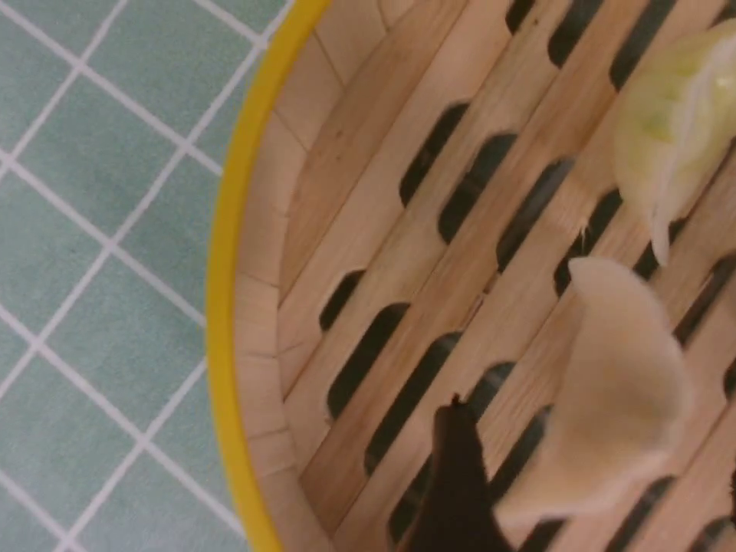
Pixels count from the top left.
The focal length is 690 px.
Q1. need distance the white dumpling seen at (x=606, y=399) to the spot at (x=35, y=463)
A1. About 180 millimeters.

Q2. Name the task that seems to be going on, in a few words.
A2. handling dumplings in a steamer basket

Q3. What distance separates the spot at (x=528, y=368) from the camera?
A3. Depth: 171 millimeters.

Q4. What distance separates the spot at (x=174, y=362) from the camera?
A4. I'd estimate 223 millimeters.

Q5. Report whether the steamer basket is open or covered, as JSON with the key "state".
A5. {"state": "open"}

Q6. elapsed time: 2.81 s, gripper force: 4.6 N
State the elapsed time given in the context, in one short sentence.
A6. The elapsed time is 2.81 s.

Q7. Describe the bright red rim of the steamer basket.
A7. The rim of the basket is yellow, not red.

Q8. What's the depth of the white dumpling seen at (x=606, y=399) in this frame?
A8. 166 millimeters from the camera.

